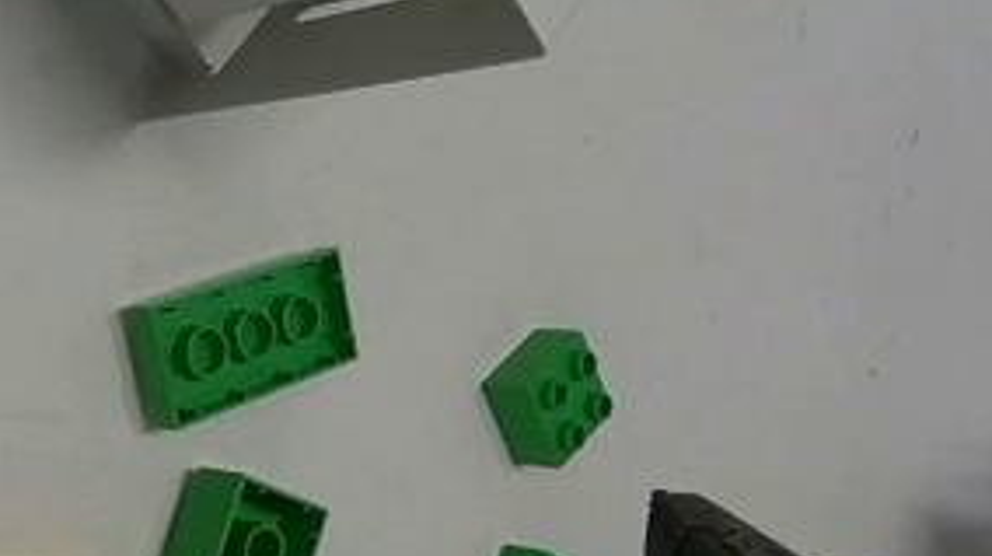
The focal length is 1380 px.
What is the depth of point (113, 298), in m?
0.34
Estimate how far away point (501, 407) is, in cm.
42.9
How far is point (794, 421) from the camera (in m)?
0.55
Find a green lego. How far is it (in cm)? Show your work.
Position in the image: (218, 344)
Edge pixels: (223, 277), (262, 396)
Apparent size = sqrt((262 - 223)^2 + (396 - 277)^2) = 125 px
True size: about 3.4 cm
Depth = focal length * true size / apparent size = 1380 * 3.4 / 125 = 37.5 cm
